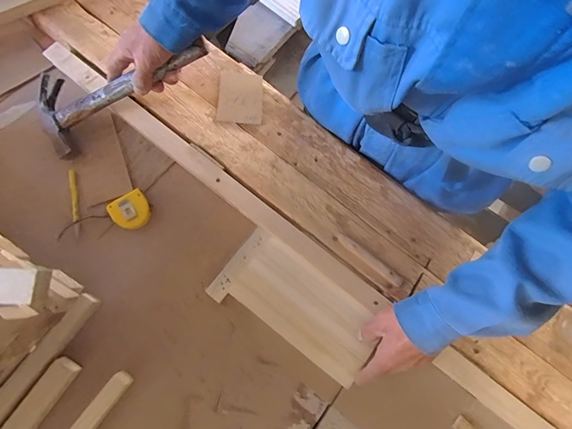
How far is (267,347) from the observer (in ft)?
1.63

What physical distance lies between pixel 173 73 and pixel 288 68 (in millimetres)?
1085

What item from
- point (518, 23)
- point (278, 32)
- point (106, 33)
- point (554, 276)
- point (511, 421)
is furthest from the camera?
point (278, 32)

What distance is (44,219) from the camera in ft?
1.72

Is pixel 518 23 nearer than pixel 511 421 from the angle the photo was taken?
Yes

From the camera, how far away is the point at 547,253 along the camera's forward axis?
1.034 ft

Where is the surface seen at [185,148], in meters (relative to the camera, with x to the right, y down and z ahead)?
(-0.158, -0.104, 0.517)

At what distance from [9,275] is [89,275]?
199 mm

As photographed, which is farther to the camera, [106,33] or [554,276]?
[106,33]

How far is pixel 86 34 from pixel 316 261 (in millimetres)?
537

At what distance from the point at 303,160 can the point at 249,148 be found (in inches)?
3.63

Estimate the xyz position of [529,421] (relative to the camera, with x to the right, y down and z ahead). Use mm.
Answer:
(357, 303, 450)

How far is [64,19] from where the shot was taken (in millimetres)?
558

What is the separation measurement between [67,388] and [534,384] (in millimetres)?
668

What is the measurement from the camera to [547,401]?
460 millimetres

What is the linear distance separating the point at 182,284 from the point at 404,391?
38.6 cm

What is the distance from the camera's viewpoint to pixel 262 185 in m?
0.52

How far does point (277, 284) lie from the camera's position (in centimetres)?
47.9

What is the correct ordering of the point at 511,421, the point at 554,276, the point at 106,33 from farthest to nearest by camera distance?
the point at 106,33, the point at 511,421, the point at 554,276

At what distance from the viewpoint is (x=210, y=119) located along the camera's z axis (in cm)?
54.1

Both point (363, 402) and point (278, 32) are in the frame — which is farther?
point (278, 32)

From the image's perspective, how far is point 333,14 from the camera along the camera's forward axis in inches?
10.44

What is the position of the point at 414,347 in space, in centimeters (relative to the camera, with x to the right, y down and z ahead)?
(15.7, 16.2, 38.2)
